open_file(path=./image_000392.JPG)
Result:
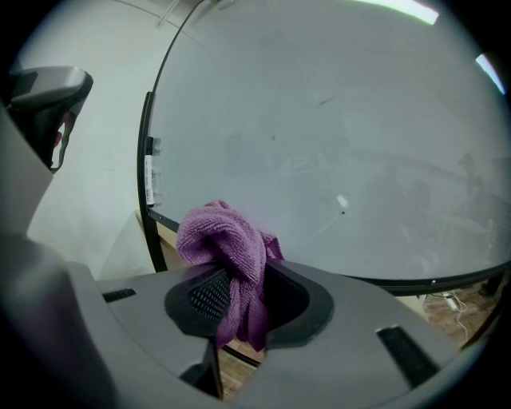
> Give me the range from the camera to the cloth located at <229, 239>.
8.2 centimeters
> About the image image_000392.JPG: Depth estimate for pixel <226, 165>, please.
11.0 centimeters
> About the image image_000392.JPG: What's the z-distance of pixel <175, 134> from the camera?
14.3 centimeters
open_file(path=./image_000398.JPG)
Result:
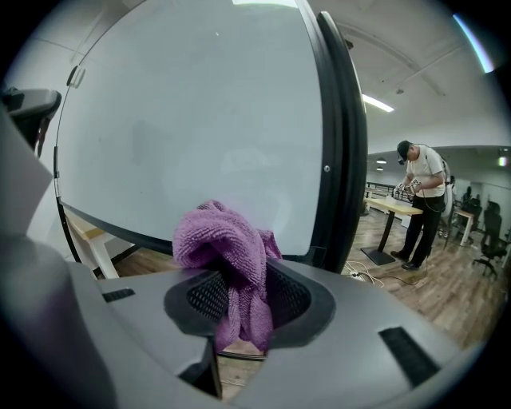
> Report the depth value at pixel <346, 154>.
8.1 centimeters
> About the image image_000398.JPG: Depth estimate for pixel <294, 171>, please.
9.7 centimeters
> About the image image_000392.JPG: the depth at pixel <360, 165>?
6.2 centimeters
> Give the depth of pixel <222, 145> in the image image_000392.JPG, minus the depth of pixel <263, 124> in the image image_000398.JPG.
2.5 centimeters
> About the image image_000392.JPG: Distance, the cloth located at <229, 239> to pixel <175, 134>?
16.8 centimeters
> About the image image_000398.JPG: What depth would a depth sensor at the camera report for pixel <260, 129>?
8.4 centimeters
